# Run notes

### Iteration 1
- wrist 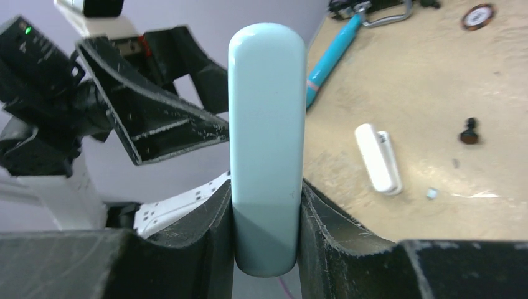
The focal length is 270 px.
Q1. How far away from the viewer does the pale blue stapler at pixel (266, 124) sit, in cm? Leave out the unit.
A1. 9.4

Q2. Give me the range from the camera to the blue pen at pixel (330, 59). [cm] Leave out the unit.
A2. 56.3

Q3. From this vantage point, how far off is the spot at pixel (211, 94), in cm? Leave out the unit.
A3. 29.9

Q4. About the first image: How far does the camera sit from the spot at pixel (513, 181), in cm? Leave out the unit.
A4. 29.6


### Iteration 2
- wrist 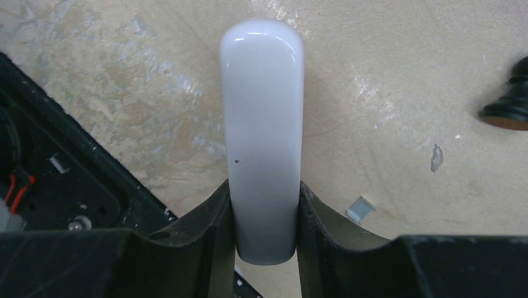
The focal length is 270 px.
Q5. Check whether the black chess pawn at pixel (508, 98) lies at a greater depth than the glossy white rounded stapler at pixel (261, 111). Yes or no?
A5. yes


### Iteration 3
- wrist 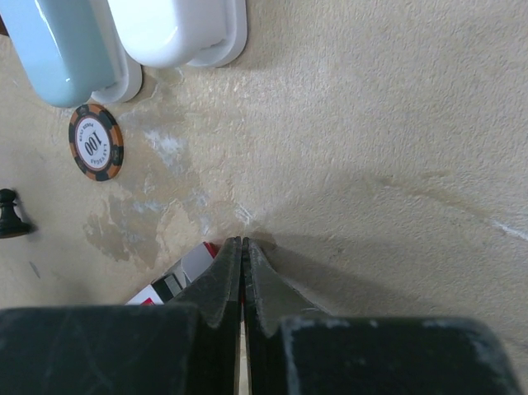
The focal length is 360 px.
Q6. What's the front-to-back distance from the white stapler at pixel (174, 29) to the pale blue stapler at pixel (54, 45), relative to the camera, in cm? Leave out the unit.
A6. 2.2

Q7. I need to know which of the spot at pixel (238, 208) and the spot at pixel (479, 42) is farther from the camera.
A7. spot at pixel (238, 208)

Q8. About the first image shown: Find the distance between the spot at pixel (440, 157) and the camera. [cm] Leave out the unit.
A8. 36.1

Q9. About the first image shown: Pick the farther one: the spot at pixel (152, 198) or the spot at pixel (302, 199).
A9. spot at pixel (152, 198)

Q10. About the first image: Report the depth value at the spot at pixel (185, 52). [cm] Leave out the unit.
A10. 28.6

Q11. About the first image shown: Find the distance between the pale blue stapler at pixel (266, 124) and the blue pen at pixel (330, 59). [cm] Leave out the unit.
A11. 52.0

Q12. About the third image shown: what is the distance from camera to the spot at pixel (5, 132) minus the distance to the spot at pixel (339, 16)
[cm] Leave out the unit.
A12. 10.9

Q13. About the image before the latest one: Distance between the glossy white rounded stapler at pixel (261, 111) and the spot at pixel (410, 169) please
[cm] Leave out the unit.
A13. 10.1

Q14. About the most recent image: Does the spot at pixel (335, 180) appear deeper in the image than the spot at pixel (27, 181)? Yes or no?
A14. no

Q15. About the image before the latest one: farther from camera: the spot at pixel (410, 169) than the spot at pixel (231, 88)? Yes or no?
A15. yes

